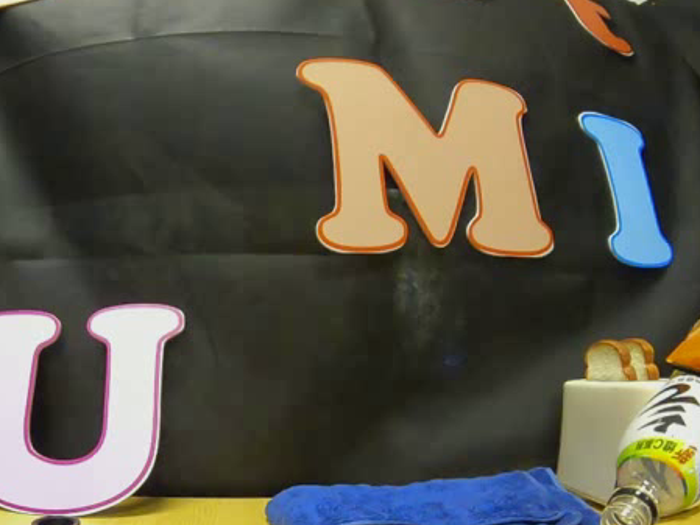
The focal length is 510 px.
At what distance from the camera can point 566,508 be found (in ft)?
1.47

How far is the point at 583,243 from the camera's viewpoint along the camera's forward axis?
0.70m

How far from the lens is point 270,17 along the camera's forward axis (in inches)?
27.60

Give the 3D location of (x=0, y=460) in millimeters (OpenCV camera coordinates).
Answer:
(-388, 244, 415)

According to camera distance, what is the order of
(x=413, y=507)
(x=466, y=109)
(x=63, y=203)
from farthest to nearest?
1. (x=466, y=109)
2. (x=63, y=203)
3. (x=413, y=507)

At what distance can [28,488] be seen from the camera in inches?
16.33

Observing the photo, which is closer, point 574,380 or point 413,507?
point 413,507

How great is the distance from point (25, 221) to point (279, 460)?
0.49m

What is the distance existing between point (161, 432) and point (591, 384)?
552mm

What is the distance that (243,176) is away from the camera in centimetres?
62.8

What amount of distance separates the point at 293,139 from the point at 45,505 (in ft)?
1.98

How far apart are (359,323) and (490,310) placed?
0.18m

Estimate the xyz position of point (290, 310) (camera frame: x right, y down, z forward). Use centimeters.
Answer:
(-7.3, 6.7, 60.6)

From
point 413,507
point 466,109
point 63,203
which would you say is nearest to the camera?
point 413,507

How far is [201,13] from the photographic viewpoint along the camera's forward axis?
673 mm

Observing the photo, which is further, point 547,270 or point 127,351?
point 547,270

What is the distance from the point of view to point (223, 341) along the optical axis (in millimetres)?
581

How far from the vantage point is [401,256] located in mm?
643

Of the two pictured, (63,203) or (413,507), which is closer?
(413,507)

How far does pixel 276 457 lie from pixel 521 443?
0.34 metres

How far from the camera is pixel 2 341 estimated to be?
0.49 m

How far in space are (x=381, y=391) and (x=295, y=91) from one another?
47.1 centimetres

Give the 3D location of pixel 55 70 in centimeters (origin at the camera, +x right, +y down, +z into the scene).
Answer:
(-39.6, -35.5, 60.7)
